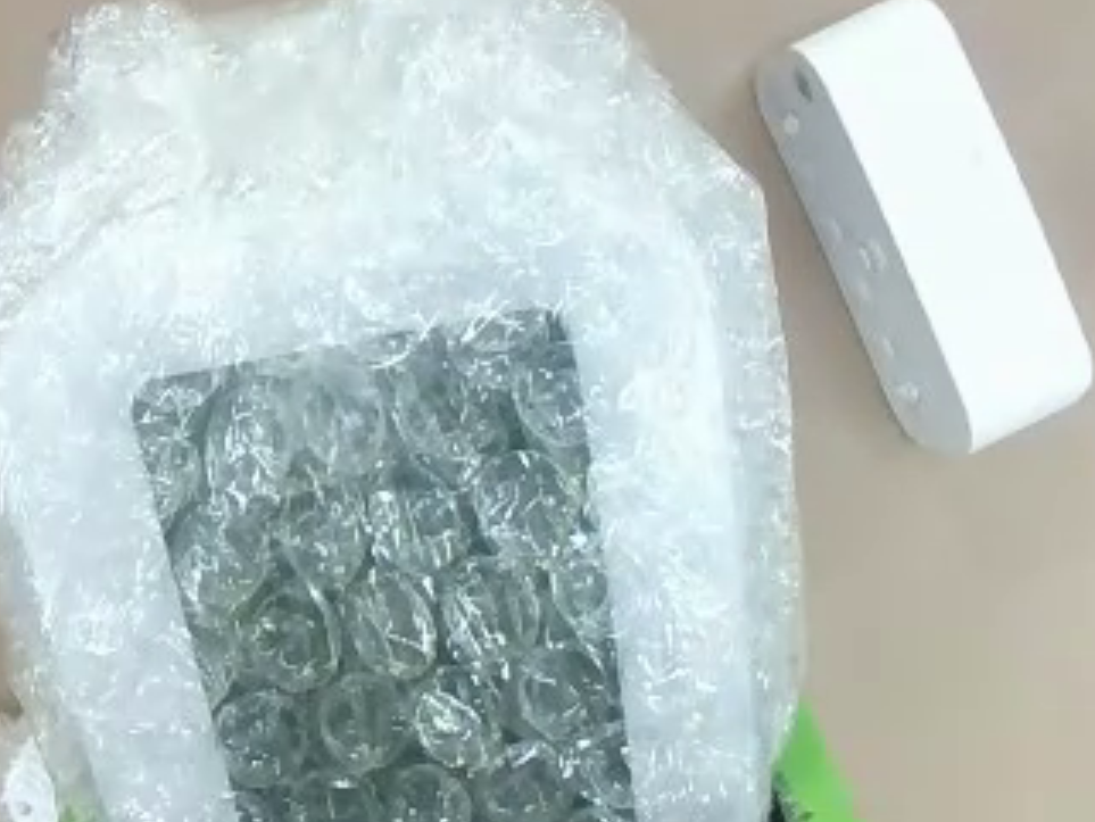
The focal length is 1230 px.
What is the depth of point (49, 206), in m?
0.103
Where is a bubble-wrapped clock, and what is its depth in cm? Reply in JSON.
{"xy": [370, 339], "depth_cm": 10.3}
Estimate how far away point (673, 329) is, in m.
0.104
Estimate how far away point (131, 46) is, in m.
0.110
